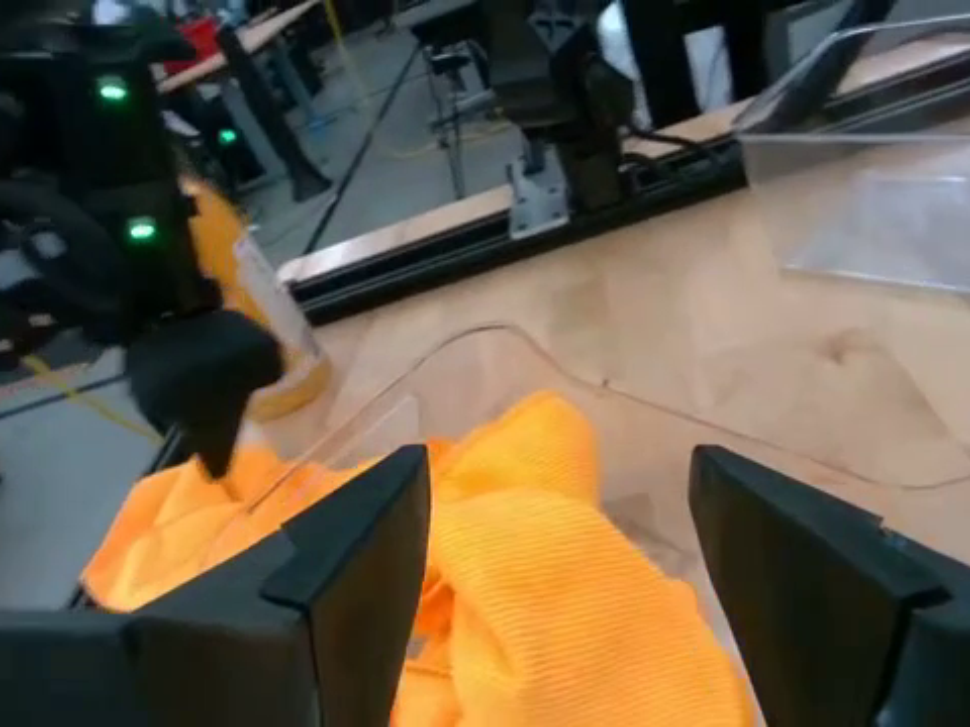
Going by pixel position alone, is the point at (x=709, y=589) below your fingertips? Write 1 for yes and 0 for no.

1

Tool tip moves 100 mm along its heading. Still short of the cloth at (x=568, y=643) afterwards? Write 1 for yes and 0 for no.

0

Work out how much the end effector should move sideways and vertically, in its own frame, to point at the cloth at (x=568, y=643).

right by 8 mm, down by 90 mm

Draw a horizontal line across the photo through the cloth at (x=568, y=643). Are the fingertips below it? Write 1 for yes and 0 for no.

0

